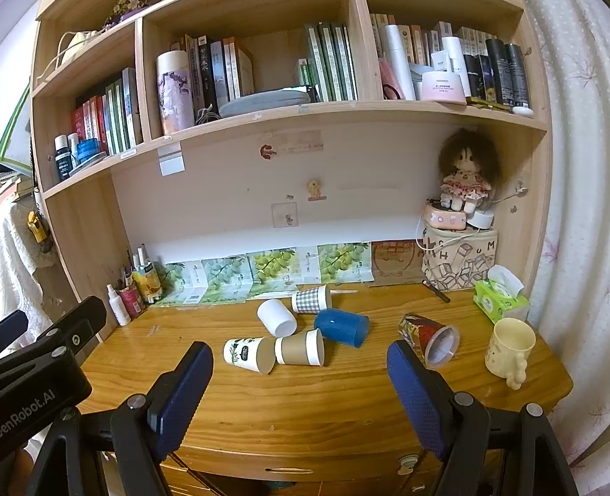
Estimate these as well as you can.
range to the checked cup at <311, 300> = 608 mm
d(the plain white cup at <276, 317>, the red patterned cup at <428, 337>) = 314 mm
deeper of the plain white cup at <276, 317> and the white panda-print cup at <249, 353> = the plain white cup
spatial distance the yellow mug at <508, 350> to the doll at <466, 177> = 433 mm
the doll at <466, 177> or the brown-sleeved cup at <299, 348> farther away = the doll
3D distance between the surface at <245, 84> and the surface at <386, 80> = 313 mm
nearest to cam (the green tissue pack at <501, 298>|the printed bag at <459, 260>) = the green tissue pack
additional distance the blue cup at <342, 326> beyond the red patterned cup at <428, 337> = 96 mm
